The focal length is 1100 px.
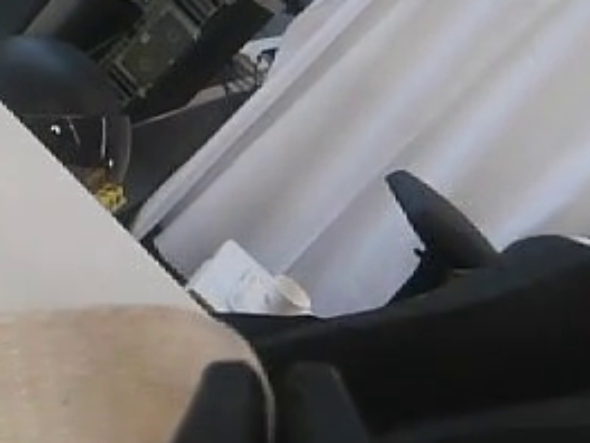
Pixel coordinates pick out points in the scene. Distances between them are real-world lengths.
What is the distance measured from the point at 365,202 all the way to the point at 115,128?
26.53 inches

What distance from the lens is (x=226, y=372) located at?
113mm

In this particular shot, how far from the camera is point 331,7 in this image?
7.064 ft

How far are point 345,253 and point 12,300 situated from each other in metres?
1.690

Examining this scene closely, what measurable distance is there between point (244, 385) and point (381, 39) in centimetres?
206.1

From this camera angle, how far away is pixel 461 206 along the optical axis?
83.51 inches

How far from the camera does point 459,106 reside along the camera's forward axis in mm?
2125

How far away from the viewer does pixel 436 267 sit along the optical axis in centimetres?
112.1

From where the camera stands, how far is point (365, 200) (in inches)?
84.64

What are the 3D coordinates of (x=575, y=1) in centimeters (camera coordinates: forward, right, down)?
(206.2, 52.5, -41.3)

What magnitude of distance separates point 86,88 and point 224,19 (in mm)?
976

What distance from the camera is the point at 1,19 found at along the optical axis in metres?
2.238

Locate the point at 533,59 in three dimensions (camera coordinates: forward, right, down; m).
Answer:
(2.069, 0.447, -0.305)

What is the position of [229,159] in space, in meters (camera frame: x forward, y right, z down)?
(2.256, -0.136, -0.127)

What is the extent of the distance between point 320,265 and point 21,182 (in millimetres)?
1625

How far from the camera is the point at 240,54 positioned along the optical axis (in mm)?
2946

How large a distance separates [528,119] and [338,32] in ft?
1.319

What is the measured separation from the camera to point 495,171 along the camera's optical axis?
6.923 ft
